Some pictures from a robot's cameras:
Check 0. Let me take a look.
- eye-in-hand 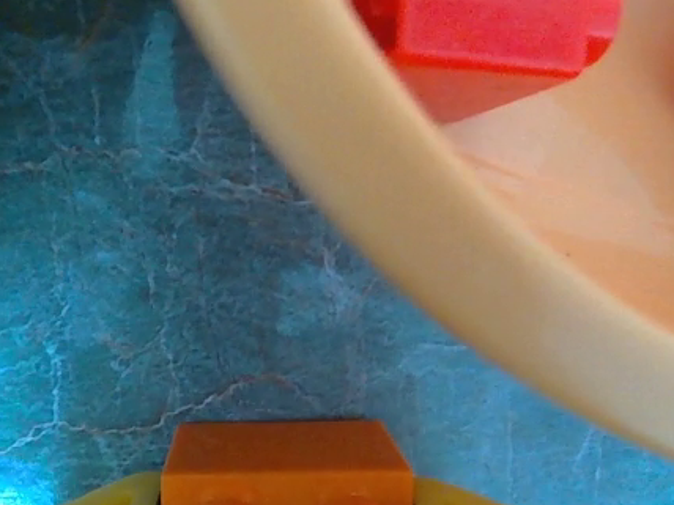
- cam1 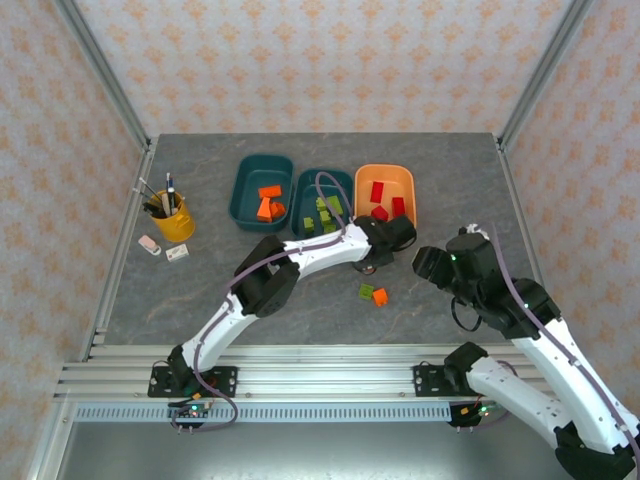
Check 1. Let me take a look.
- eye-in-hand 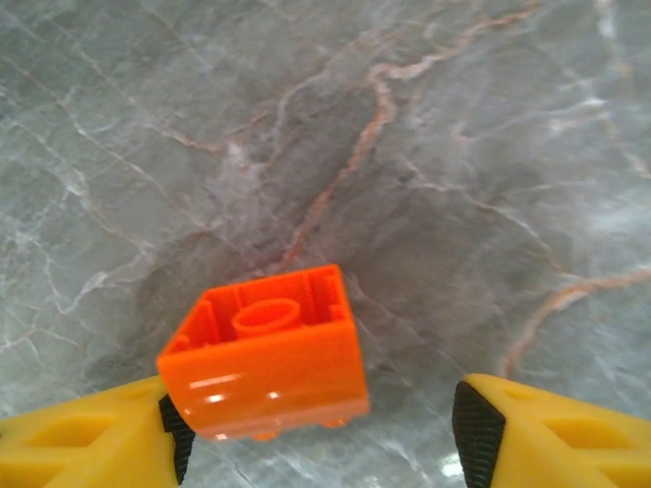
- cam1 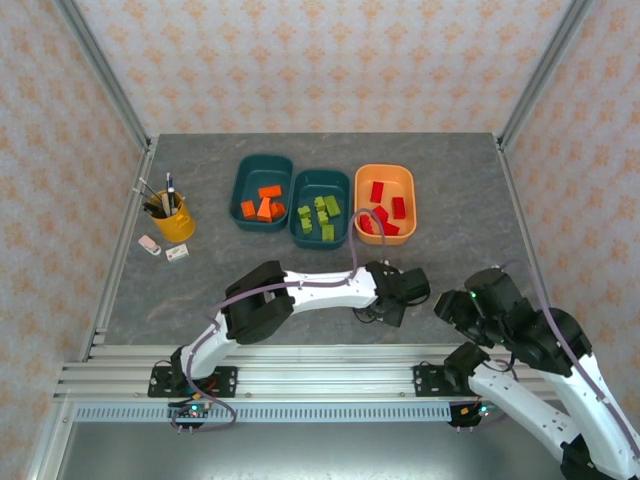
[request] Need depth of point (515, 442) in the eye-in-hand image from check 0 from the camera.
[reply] Point (515, 442) in the eye-in-hand image from check 0 has a depth from the camera of 10.3 centimetres.
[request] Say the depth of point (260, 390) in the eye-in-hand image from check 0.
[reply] Point (260, 390) in the eye-in-hand image from check 0 appears at a camera distance of 9.4 centimetres.
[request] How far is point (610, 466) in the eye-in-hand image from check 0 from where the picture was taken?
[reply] The distance from the camera to point (610, 466) in the eye-in-hand image from check 0 is 10.7 centimetres.
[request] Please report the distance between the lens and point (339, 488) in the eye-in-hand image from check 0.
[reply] The distance from the camera to point (339, 488) in the eye-in-hand image from check 0 is 7.7 centimetres.
